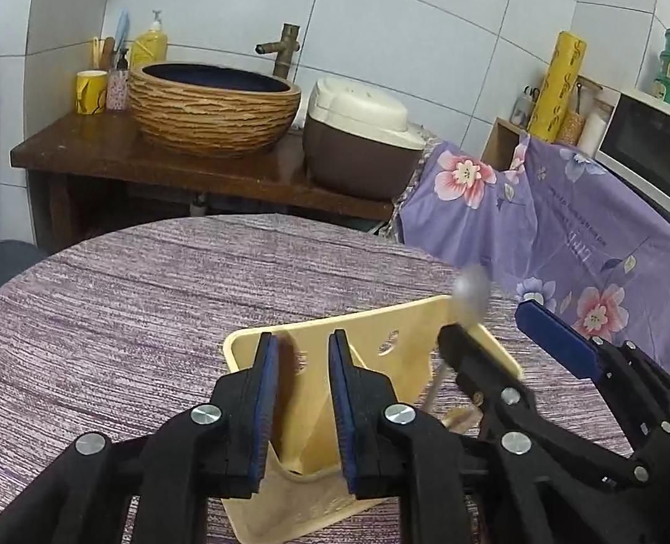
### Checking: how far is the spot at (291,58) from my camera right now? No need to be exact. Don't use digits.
ninety-four centimetres

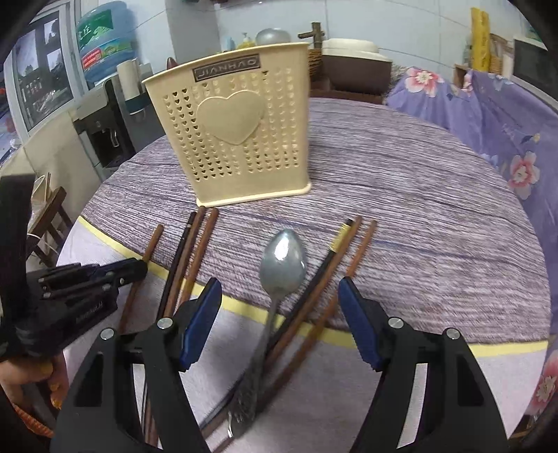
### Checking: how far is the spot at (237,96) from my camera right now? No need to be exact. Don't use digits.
fifteen centimetres

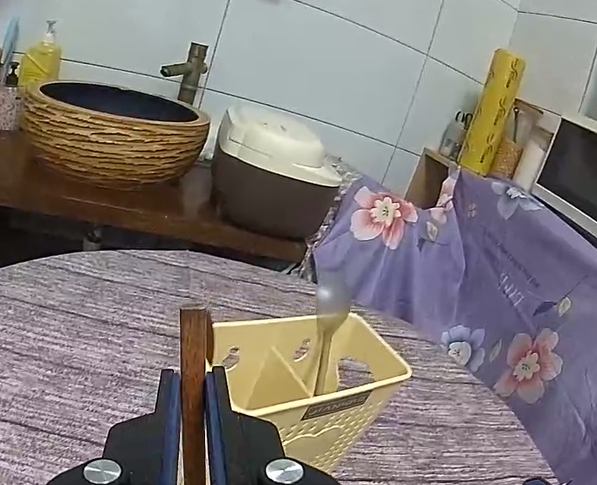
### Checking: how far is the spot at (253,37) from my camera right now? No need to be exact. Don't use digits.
one hundred twelve centimetres

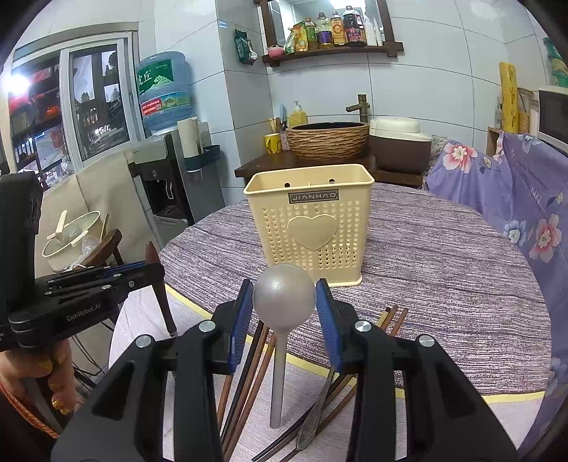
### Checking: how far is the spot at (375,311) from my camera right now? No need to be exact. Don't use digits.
twenty-five centimetres

